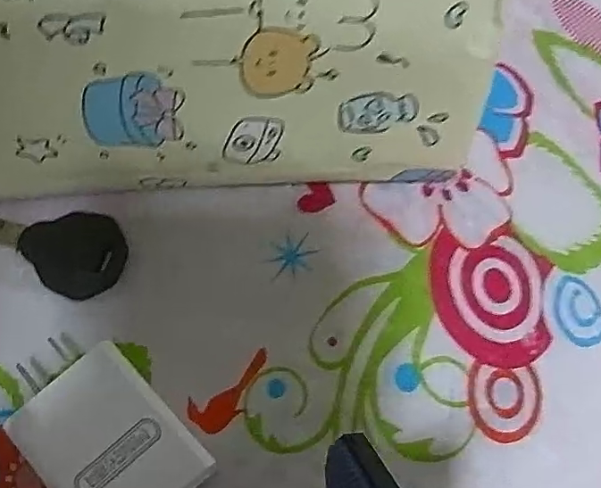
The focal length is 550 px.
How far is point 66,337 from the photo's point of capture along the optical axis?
16.0 cm

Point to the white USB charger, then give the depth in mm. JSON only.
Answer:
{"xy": [111, 445], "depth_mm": 125}

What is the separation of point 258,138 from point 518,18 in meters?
0.191

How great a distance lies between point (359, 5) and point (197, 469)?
0.118m

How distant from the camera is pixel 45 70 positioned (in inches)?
4.79

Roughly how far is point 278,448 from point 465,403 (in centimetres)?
6.2

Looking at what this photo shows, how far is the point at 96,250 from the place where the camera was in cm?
17.2

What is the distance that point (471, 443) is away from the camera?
0.161 meters

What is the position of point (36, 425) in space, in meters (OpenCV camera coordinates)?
(-0.067, 0.047, 0.124)

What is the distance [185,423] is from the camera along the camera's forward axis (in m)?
0.153

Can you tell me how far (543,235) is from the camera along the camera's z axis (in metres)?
0.199

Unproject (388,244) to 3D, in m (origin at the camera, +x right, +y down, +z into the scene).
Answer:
(0.030, 0.000, 0.189)

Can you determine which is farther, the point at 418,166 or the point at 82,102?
the point at 418,166

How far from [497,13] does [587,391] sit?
0.127m

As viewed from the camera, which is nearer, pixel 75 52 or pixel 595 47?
pixel 75 52

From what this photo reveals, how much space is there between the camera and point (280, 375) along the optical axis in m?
0.164

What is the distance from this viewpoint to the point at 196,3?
11.3 cm

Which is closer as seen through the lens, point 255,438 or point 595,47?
point 255,438
